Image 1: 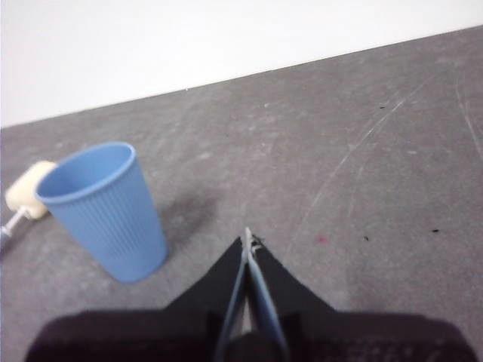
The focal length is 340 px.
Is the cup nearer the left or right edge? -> Left
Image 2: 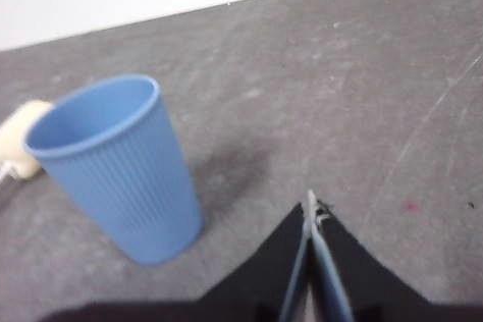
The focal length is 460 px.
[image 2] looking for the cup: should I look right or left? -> Left
